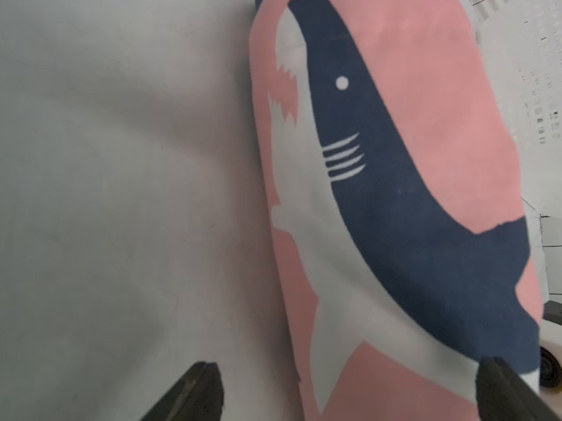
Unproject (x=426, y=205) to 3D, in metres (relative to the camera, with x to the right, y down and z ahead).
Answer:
(0.043, -0.001, 0.100)

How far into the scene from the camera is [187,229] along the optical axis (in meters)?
0.126

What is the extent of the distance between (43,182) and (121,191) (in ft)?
0.061

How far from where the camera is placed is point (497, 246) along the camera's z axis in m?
0.100

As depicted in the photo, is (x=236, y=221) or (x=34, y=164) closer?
(x=34, y=164)

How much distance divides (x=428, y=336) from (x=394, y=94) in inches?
2.63

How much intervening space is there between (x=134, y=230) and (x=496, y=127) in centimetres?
11.7

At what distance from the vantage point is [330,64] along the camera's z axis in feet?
0.337

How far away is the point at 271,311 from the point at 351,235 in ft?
0.189

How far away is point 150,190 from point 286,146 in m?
0.045

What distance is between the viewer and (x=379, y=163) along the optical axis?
101mm

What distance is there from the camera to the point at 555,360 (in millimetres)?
141

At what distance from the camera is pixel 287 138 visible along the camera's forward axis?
111mm

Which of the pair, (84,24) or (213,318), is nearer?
(84,24)

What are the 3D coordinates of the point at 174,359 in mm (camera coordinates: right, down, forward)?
(-32, 42, 121)

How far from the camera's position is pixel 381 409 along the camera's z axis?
11.0cm

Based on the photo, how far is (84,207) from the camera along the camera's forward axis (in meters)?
0.105

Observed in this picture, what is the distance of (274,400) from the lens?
0.482ft

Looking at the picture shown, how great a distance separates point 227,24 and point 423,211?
10.3 cm

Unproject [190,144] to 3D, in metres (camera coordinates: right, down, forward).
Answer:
(-0.031, -0.022, 0.128)
